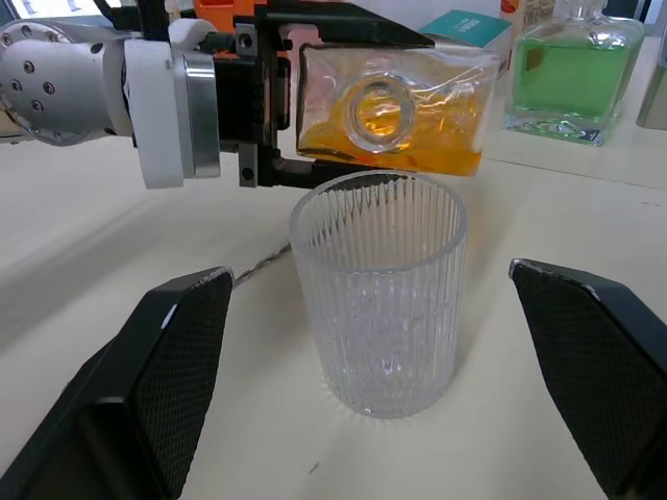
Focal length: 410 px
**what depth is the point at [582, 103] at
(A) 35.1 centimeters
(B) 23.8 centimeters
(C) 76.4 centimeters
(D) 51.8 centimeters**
(A) 35.1 centimeters

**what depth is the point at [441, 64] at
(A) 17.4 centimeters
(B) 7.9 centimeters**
(A) 17.4 centimeters

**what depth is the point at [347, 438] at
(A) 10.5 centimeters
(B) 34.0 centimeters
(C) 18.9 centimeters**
(C) 18.9 centimeters

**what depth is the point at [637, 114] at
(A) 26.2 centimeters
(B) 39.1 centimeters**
(B) 39.1 centimeters

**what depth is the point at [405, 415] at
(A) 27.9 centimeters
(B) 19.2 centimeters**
(B) 19.2 centimeters

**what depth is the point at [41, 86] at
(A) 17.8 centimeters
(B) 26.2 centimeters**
(A) 17.8 centimeters

